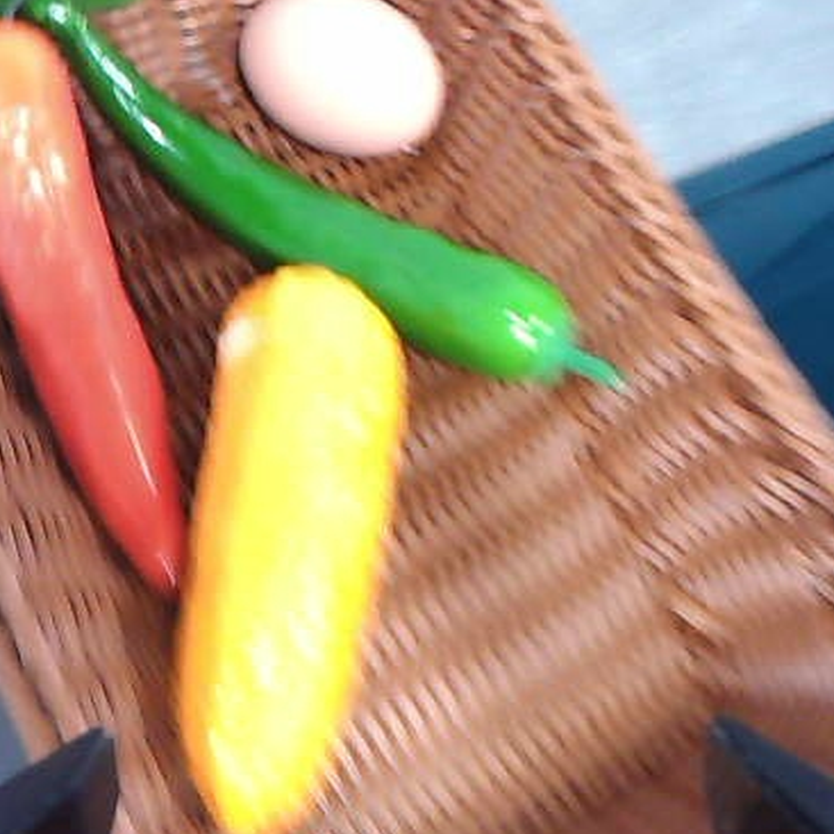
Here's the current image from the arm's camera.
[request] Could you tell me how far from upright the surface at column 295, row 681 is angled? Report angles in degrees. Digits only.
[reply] 69
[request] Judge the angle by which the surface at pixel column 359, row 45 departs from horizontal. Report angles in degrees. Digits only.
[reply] 12
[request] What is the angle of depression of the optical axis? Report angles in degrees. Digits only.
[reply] 68
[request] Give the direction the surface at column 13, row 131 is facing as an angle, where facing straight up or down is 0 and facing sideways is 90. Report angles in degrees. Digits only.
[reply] 28
